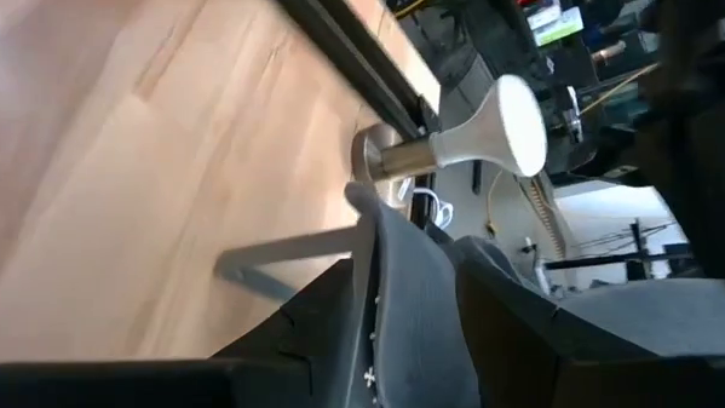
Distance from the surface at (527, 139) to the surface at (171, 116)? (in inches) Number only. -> 11.6
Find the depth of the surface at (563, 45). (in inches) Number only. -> 87.1
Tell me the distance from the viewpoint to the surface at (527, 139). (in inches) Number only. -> 14.1
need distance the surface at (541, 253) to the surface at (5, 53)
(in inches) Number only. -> 159.9
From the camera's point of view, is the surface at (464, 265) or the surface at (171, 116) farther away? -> surface at (171, 116)
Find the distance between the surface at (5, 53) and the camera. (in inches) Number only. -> 8.0
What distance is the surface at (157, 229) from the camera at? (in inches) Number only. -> 9.6
